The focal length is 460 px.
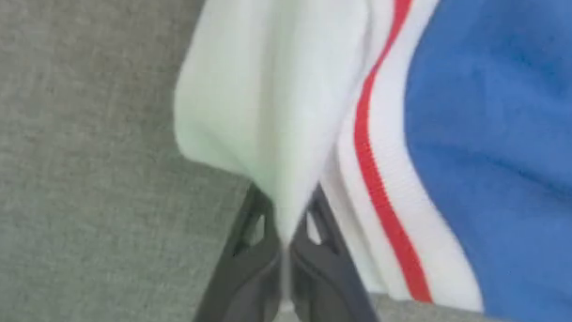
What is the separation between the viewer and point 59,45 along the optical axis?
0.10 meters

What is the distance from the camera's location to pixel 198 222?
0.12m

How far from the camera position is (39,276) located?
111 mm

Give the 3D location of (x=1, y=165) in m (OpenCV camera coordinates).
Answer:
(-0.066, 0.001, 0.103)

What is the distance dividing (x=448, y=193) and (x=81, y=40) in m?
0.10

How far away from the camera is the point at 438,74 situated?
0.12 m

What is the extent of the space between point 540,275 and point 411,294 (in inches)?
1.62

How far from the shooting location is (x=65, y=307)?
114 mm

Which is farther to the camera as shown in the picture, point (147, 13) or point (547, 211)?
point (547, 211)

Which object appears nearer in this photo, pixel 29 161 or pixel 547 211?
pixel 29 161

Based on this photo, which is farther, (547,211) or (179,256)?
(547,211)

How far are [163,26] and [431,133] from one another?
2.95 inches

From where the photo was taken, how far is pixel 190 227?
0.12 meters

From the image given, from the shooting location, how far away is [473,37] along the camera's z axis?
12.2cm

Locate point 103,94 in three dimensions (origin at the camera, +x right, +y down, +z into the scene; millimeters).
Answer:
(-43, -16, 105)

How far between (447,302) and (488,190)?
0.03 metres

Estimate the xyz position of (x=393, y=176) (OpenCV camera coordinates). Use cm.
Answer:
(2.8, 0.4, 12.1)

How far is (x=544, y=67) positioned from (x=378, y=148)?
0.176 feet

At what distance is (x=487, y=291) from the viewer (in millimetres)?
134

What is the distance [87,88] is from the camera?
104 mm
